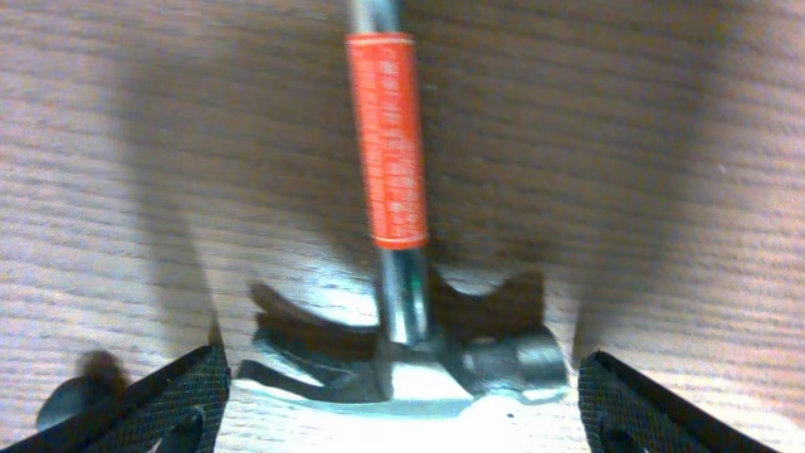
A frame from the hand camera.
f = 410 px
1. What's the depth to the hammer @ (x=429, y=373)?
approx. 3.2 inches
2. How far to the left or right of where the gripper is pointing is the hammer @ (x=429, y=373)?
right: 0.2 inches
